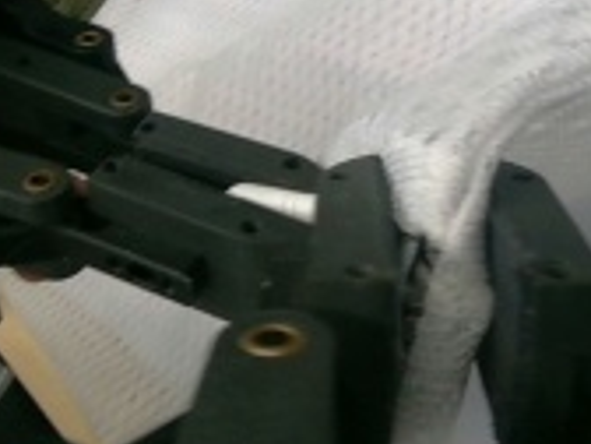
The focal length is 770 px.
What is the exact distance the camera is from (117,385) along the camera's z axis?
11.10 inches

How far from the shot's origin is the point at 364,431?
0.253 ft

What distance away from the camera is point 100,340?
29.9 centimetres

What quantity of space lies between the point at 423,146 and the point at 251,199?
0.171 ft

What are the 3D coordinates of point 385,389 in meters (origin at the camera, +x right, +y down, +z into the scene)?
(0.009, 0.016, 0.076)

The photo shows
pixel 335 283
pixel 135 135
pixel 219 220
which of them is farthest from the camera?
pixel 135 135

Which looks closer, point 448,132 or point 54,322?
point 448,132

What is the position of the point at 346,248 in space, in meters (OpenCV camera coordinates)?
(0.006, 0.003, 0.084)

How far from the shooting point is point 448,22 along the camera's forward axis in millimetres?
245

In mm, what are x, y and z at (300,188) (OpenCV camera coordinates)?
(1, -7, 151)

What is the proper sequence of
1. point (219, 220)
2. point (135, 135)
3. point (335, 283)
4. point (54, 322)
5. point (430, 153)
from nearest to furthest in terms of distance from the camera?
point (335, 283) → point (430, 153) → point (219, 220) → point (135, 135) → point (54, 322)

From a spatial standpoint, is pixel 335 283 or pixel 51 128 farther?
pixel 51 128

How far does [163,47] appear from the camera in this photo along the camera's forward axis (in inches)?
13.78

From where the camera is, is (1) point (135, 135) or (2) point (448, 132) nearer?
(2) point (448, 132)

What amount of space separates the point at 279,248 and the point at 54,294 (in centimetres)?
22.3

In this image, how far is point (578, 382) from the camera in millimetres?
73

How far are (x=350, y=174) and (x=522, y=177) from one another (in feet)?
0.079

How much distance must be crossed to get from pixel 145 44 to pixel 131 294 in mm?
128

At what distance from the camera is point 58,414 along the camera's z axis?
329 millimetres

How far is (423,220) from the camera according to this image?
3.72 inches

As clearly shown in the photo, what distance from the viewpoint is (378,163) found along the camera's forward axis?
109 mm

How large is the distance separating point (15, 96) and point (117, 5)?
0.246 m

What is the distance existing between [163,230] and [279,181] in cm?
2.6
